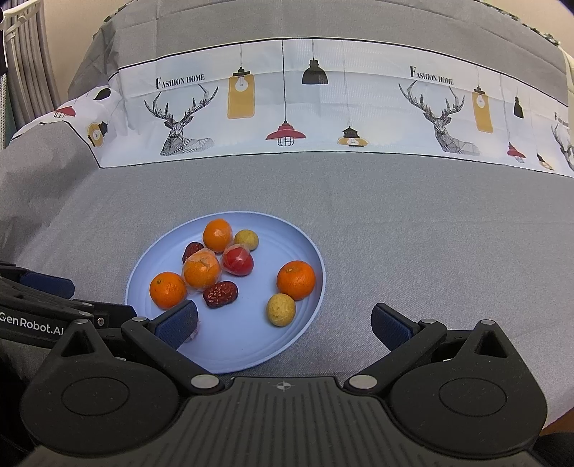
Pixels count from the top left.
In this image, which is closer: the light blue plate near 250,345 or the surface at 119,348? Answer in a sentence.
Of the light blue plate near 250,345 and the surface at 119,348, the lower depth value goes to the surface at 119,348.
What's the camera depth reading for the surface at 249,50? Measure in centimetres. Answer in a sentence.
The surface at 249,50 sits 50.2 cm from the camera.
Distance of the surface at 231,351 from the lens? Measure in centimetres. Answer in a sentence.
Along the camera's viewing axis, the surface at 231,351 is 21.3 cm out.
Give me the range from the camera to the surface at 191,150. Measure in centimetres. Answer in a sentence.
The camera is separated from the surface at 191,150 by 51.8 cm.
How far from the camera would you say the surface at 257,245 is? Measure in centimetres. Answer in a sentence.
Along the camera's viewing axis, the surface at 257,245 is 30.0 cm out.
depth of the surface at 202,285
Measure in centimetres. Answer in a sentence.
The surface at 202,285 sits 24.5 cm from the camera.
